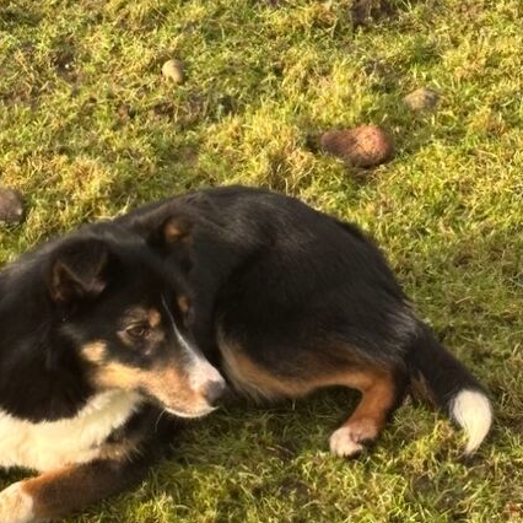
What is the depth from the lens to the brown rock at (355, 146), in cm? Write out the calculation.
Edge pixels: (321, 150), (391, 140)
Physical size across the view ≈ 34.8 cm
Size in the image = √((391 - 321)² + (150 - 140)²) = 71 px
Focal length ≈ 1100 px
Depth = focal length · physical size / size in the image = 1100 · 34.8 / 71 = 539.2 cm
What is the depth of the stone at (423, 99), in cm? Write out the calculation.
Edge pixels: (403, 99), (438, 99)
Physical size across the view ≈ 18.0 cm
Size in the image = 438 - 403 = 35 px
Depth = focal length · physical size / size in the image = 1100 · 18.0 / 35 = 565.7 cm
